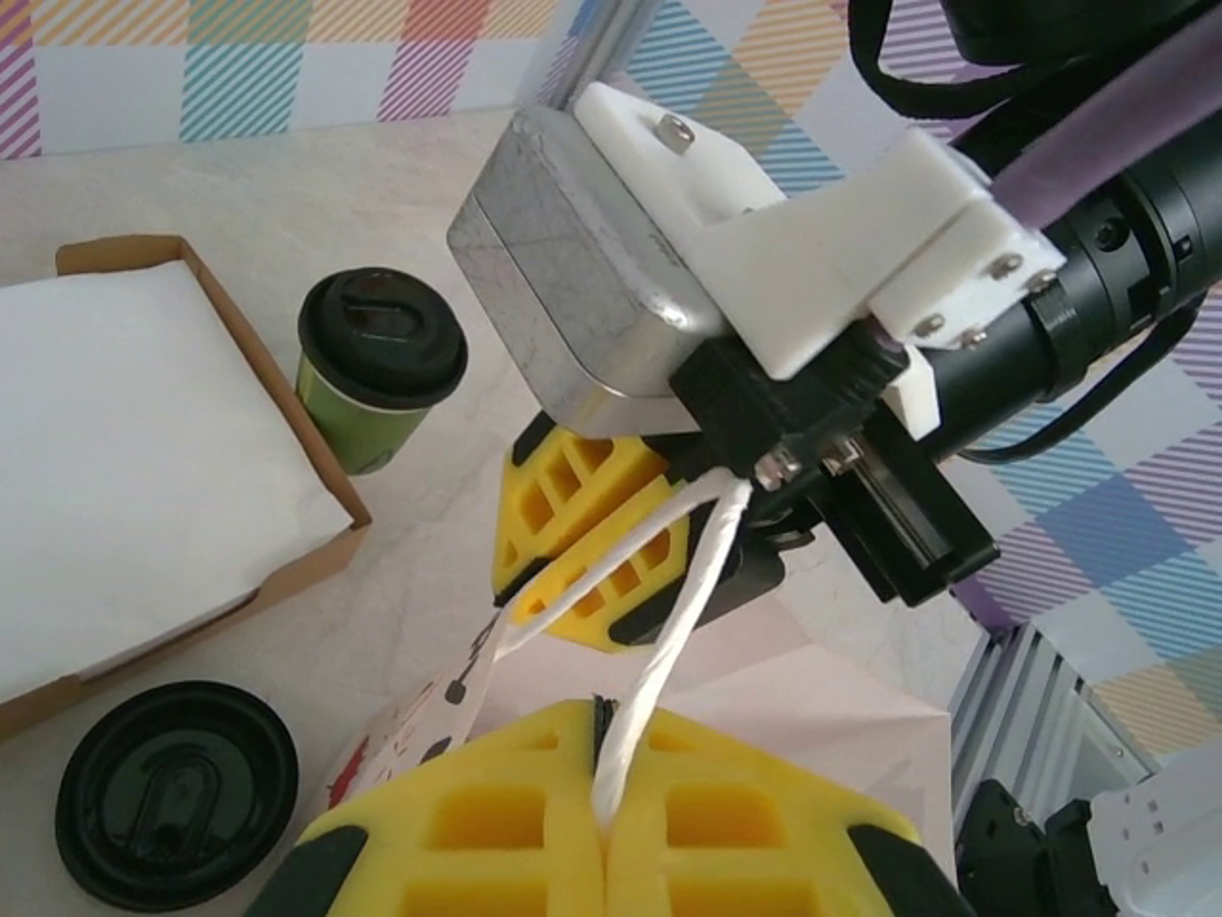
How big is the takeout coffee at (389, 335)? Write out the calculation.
Actual span ≈ 9.5 cm
Endpoints: (310, 415), (434, 290)
Apparent span = √((434 − 310)² + (415 − 290)²) = 176 px
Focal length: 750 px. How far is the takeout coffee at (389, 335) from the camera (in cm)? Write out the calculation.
Depth = focal length × actual span ÷ apparent span = 750 × 9.5 ÷ 176 = 40.5 cm
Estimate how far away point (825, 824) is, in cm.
6.3
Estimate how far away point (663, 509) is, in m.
0.140
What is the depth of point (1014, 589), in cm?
75.4
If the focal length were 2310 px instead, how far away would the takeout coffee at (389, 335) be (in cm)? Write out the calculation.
Depth = focal length × actual span ÷ apparent span = 2310 × 9.5 ÷ 176 = 124.7 cm
